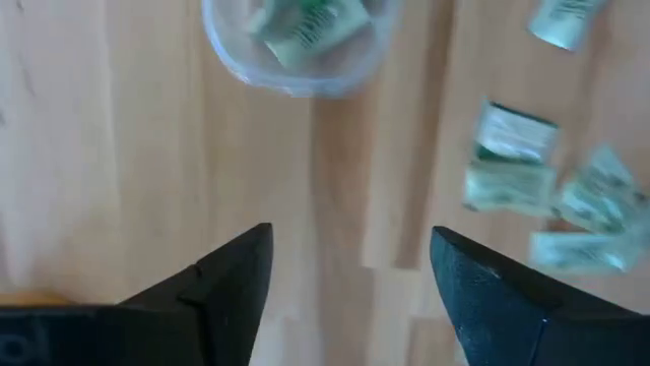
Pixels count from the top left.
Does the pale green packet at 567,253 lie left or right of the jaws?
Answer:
Right.
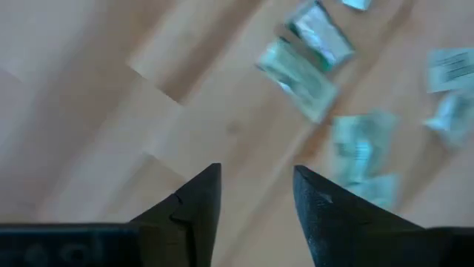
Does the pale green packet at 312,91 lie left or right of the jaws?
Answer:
Right.
